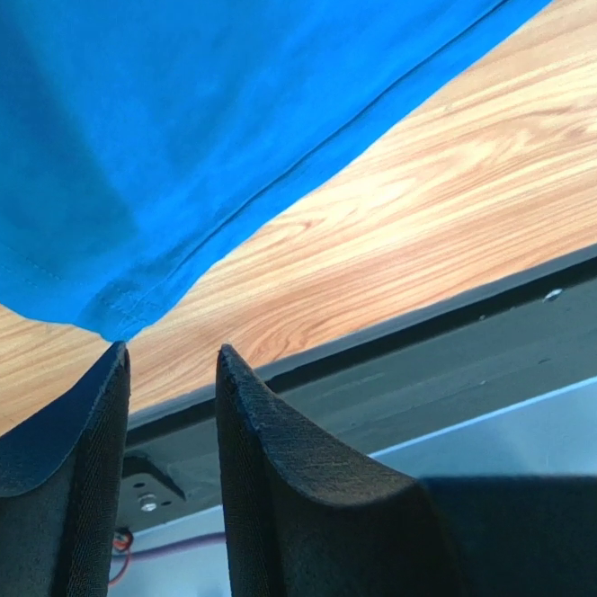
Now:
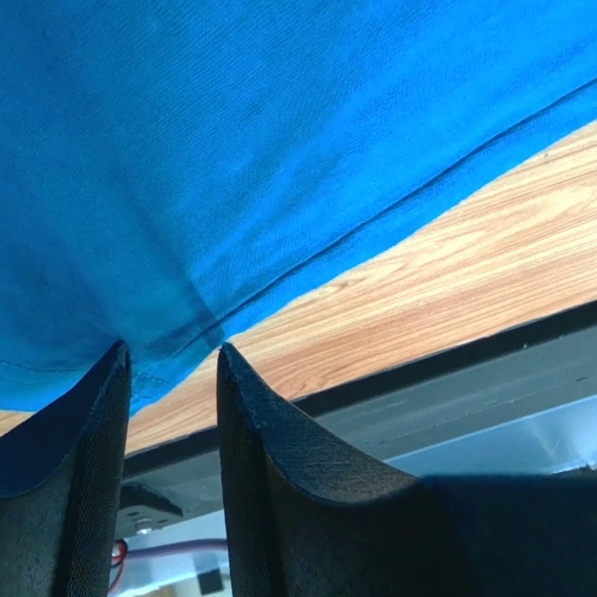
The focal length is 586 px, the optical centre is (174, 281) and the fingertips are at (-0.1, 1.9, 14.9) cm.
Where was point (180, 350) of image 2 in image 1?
[173, 271]
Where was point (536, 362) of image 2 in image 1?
[496, 338]
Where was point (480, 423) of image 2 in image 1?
[460, 408]
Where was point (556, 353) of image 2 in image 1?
[512, 329]
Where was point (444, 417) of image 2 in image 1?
[422, 397]
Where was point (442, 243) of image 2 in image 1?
[382, 187]
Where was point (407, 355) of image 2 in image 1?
[376, 315]
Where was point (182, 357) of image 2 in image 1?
[174, 280]
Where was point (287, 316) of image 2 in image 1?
[264, 254]
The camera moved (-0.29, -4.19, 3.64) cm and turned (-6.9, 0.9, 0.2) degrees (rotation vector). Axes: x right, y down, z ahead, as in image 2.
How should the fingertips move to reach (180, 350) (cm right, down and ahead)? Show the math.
In image 1: (173, 271)
Lens distortion: small
With the camera's turn undone = (173, 271) rotated by (6.9, -0.9, -0.2) degrees = (164, 200)
Disparity in y = 200 - 350 = -150 px
Pixels from centre = 200 - 281 = -81 px
Depth = (focal length * move down - pixels from centre * move ahead) / disparity = (586 * (-4.19) - (-81) * 3.64) / (-150) = (-2455.34 - (-294.84)) / (-150) = -2160.5 / (-150) = 14.4 cm
Right of the camera = (x - centre x) * depth / focal length = (180 - 174) * 14.4 / 586 = 0.1 cm
Down from the camera = (y - centre y) * depth / focal length = (350 - 281) * 14.4 / 586 = 1.7 cm
Offset = (right, down, depth) - fingertips = (0.1, 1.7, 14.4) - (-0.1, 1.9, 14.9) = (0.2, -0.2, -0.5) cm
Between the fingers? yes
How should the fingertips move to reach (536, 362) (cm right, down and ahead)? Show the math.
In image 1: (496, 338)
Lens distortion: small
With the camera's turn undone = (496, 338) rotated by (6.9, -0.9, -0.2) degrees = (483, 266)
Disparity in y = 266 - 362 = -96 px
Pixels from centre = 266 - 281 = -15 px
Depth = (focal length * move down - pixels from centre * move ahead) / disparity = (586 * (-4.19) - (-15) * 3.64) / (-96) = (-2455.34 - (-54.6)) / (-96) = -2400.74 / (-96) = 25.0 cm
Right of the camera ≈ 15.6 cm
Down from the camera ≈ 3.5 cm
Offset = (right, down, depth) - fingertips = (15.6, 3.5, 25.0) - (-0.1, 1.9, 14.9) = (15.7, 1.6, 10.1) cm
Between the fingers? no
